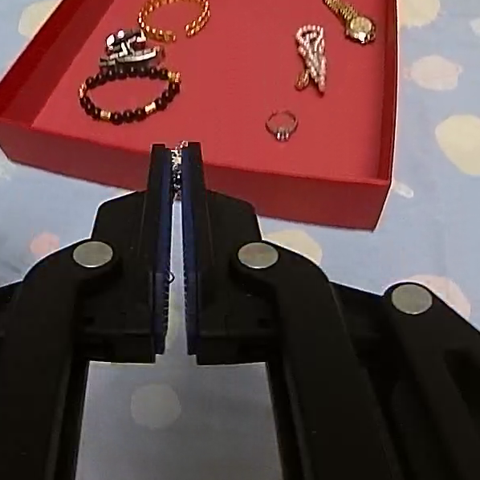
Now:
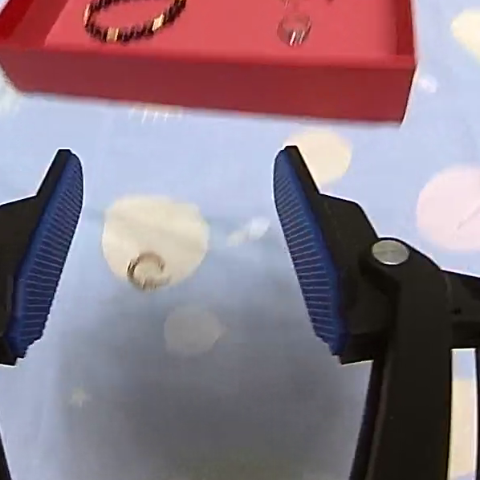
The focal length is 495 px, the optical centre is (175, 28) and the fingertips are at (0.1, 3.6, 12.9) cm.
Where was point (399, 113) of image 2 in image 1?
[371, 223]
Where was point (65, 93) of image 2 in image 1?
[55, 170]
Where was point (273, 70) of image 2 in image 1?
[254, 173]
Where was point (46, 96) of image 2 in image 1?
[38, 170]
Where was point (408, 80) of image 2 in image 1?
[382, 194]
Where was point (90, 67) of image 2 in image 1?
[80, 149]
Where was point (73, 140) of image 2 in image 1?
[62, 216]
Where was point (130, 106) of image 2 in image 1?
[117, 188]
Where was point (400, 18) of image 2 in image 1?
[383, 128]
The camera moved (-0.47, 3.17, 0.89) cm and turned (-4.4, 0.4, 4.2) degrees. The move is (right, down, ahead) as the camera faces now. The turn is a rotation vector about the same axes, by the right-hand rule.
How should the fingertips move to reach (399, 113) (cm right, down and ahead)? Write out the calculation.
Match in image 1: (371, 223)
Lens distortion: too large to triangulate
Estimated depth ≈ 22.3 cm
Right of the camera ≈ 11.0 cm
Down from the camera ≈ 4.2 cm
From the fingertips = (right, down, depth) - fingertips = (11.0, 4.2, 22.3) - (0.1, 3.6, 12.9) = (10.9, 0.6, 9.4) cm
Would closing now pinch that exact spot? no
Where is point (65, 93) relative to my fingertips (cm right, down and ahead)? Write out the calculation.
Match in image 1: (55, 170)
Lens distortion: too large to triangulate
Estimated depth ≈ 29.4 cm
Right of the camera ≈ -6.7 cm
Down from the camera ≈ 3.9 cm
From the fingertips = (right, down, depth) - fingertips = (-6.7, 3.9, 29.4) - (0.1, 3.6, 12.9) = (-6.8, 0.3, 16.5) cm
Would closing now pinch that exact spot? no
